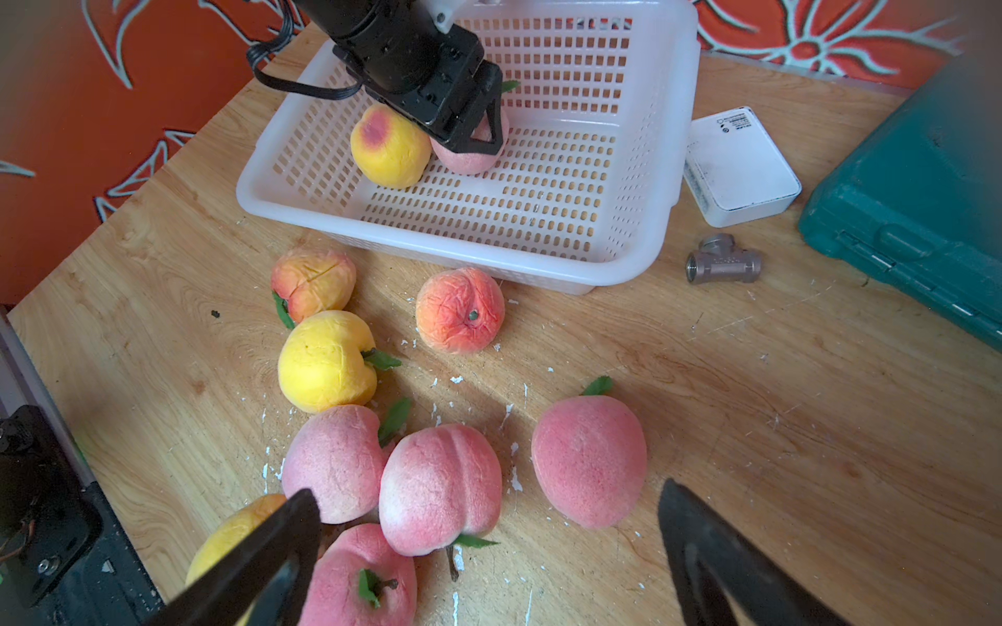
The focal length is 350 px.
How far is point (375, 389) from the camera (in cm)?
30.4
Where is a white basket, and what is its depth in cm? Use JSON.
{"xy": [558, 220], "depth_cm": 34.6}
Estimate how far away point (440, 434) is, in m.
0.231
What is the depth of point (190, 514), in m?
0.309
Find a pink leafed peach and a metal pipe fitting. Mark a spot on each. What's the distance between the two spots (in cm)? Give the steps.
Pink leafed peach: at (461, 301), depth ≈ 26.4 cm
Metal pipe fitting: at (718, 262), depth ≈ 28.1 cm
Difference across the image ≈ 20.7 cm
Depth difference = 28.1 - 26.4 = 1.7 cm
Distance = √(difference across the image² + depth difference²) = √(20.7² + 1.7²) = 20.8 cm
